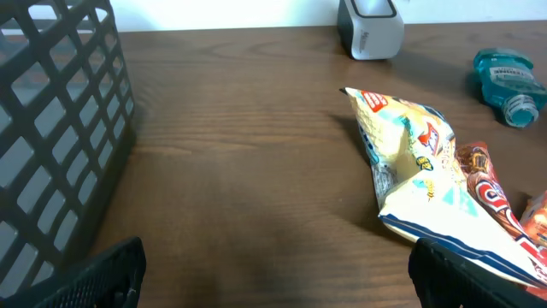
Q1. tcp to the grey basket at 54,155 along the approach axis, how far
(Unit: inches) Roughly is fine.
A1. The grey basket at 54,155 lies ahead of the gripper tips, along the gripper axis, by 3 in.

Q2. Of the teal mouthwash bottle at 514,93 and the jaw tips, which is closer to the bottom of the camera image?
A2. The jaw tips are nearer the bottom of the camera image than the teal mouthwash bottle at 514,93.

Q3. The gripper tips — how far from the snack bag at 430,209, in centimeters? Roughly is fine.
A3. The gap from the gripper tips to the snack bag at 430,209 is around 14 cm.

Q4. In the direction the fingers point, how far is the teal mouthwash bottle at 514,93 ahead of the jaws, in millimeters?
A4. The forward offset of the teal mouthwash bottle at 514,93 from the gripper's fingertips along the tool axis is 285 mm.

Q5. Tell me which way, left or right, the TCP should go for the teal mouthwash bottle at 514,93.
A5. The lateral correction needed for the teal mouthwash bottle at 514,93 is to the right.

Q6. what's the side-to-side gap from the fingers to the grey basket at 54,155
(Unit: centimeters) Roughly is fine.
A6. With respect to the gripper tips, the lateral displacement of the grey basket at 54,155 is 14 cm to the left.

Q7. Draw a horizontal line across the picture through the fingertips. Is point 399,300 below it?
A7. Yes.

